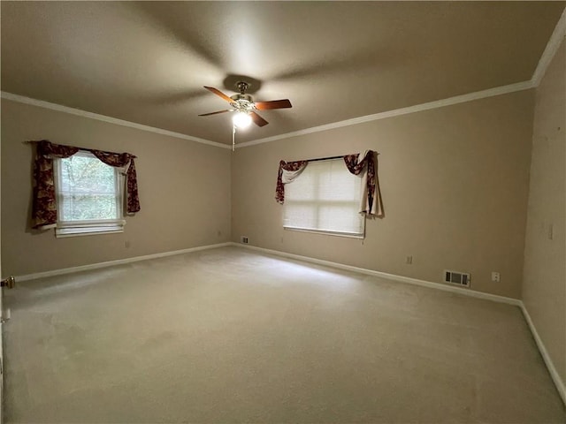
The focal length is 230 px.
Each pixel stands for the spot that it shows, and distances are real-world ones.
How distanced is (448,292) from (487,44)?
9.09ft

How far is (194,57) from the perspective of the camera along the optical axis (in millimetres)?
2229

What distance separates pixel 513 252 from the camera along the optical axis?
2.76 metres

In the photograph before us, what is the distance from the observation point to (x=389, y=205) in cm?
362

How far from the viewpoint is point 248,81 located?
2660mm

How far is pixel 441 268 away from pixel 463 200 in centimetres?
95

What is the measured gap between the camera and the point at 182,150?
4.99 meters

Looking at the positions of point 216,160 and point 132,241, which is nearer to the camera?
point 132,241

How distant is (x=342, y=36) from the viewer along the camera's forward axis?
6.30 feet

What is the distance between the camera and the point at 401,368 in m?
1.69

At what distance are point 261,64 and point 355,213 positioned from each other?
2.66m

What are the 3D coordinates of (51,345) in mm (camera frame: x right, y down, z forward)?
(-1867, 1082, 1892)

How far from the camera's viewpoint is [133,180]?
4238 millimetres

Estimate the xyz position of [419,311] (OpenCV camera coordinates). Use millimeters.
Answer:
(1503, 1095, 2578)

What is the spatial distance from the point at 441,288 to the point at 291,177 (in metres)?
3.06

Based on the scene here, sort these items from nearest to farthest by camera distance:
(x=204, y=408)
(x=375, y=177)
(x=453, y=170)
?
(x=204, y=408), (x=453, y=170), (x=375, y=177)

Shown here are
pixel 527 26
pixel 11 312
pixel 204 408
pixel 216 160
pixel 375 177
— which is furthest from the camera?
pixel 216 160

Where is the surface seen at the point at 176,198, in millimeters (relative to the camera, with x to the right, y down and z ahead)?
(-2254, -290, 4957)

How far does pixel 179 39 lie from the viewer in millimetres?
1980

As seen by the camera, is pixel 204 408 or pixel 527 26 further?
pixel 527 26

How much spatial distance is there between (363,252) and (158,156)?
4258 millimetres

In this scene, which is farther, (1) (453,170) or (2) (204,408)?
(1) (453,170)

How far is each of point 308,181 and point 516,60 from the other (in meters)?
3.03
